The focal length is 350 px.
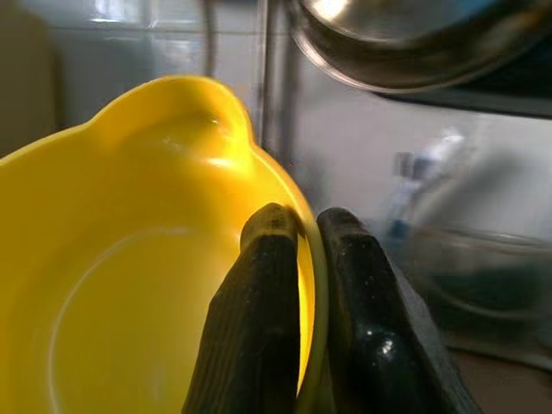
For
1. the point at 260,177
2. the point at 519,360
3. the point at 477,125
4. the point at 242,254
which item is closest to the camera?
the point at 242,254

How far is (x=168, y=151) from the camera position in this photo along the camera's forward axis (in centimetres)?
13.8

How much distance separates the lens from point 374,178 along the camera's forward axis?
0.39m

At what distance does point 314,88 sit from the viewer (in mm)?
391

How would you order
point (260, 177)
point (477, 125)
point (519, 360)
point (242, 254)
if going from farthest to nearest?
1. point (477, 125)
2. point (519, 360)
3. point (260, 177)
4. point (242, 254)

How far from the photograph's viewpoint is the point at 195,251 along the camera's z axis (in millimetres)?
141

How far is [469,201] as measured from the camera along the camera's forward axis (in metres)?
0.38

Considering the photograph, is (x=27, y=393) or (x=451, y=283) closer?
(x=27, y=393)

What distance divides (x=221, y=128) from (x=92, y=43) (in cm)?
41.8

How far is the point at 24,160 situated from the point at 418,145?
357 millimetres

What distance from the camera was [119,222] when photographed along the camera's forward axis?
14.1cm

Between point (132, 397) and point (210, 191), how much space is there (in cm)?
7.9

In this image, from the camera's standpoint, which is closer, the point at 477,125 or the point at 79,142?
the point at 79,142

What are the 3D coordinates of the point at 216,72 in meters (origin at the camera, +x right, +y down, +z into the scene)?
(-0.071, -0.155, 0.415)

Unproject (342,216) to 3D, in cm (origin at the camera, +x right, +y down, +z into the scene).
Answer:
(1.7, 0.3, 8.9)

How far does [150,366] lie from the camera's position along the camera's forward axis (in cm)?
12.4

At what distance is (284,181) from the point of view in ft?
0.33

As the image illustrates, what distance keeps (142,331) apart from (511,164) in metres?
0.38

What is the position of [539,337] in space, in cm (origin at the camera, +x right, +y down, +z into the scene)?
(23.4, 12.0, 30.9)

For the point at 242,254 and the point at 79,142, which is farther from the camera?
the point at 79,142

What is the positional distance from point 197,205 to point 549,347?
34.1 centimetres

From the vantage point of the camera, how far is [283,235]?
7.7 cm

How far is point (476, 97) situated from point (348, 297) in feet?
1.14
